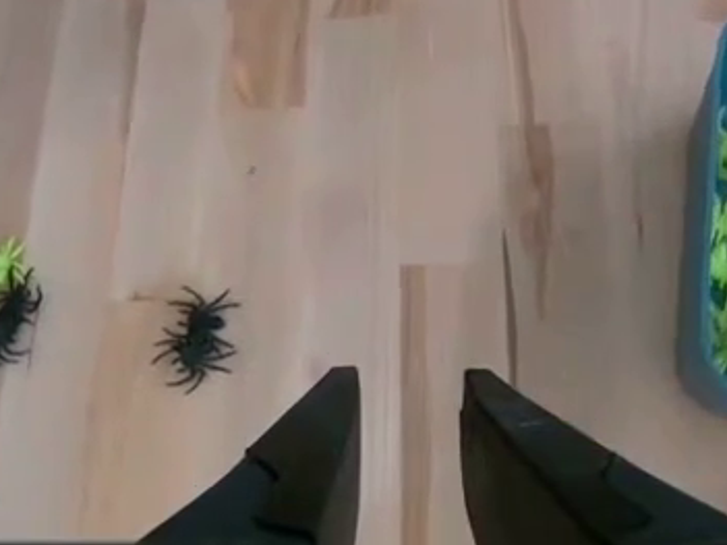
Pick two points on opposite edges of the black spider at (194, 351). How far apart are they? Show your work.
True size ≈ 4.2 cm
Edges: (191, 391), (200, 294)
Size in the image = √((200 − 191)² + (391 − 294)²) = 97 px
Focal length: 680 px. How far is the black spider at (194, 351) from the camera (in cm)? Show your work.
Distance from the camera = focal length × true size ÷ size in the image = 680 × 4.2 ÷ 97 = 29.4 cm
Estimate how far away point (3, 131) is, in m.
0.335
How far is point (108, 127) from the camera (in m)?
0.327
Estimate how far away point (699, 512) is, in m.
0.063
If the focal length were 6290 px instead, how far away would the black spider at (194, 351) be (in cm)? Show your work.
Distance from the camera = focal length × true size ÷ size in the image = 6290 × 4.2 ÷ 97 = 272.4 cm
